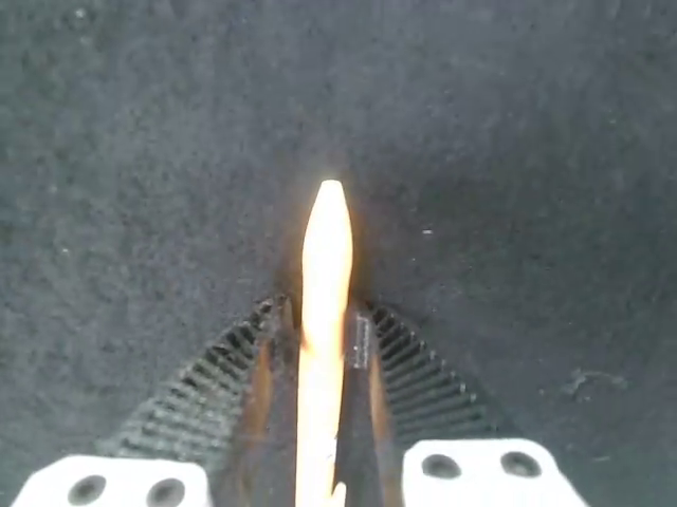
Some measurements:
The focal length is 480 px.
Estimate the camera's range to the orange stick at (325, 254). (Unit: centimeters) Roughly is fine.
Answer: About 11 centimeters
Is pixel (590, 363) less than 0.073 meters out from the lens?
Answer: No
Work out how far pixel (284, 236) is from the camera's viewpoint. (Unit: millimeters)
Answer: About 111 millimeters
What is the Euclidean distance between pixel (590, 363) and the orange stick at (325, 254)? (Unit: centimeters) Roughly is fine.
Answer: About 8 centimeters
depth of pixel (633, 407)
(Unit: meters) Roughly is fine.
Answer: About 0.13 meters
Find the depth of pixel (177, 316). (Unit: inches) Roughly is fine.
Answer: About 5 inches
